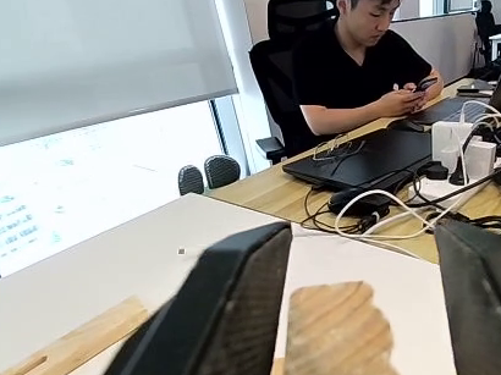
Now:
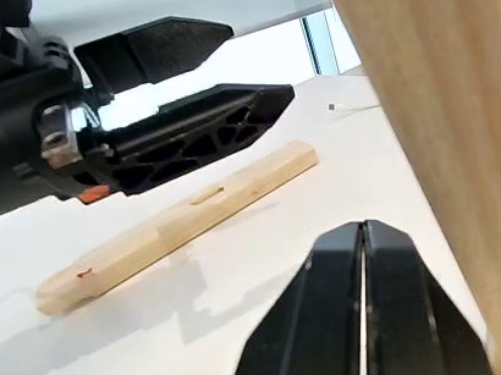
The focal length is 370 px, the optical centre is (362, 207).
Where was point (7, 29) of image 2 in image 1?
out of view
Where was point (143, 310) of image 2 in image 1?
out of view
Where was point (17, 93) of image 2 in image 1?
out of view
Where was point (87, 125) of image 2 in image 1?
out of view
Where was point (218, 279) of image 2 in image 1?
out of view
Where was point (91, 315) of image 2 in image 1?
out of view
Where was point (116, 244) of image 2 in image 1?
out of view
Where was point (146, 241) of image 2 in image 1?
out of view
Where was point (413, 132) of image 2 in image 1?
moved
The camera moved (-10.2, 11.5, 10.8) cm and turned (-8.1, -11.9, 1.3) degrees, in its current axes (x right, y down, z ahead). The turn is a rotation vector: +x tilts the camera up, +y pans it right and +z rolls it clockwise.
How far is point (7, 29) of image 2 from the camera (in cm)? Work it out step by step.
In image 1: out of view, so can't triangulate
Estimated depth ≈ 15.8 cm
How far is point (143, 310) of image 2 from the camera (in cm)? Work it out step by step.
In image 1: out of view, so can't triangulate
Estimated depth ≈ 24.9 cm
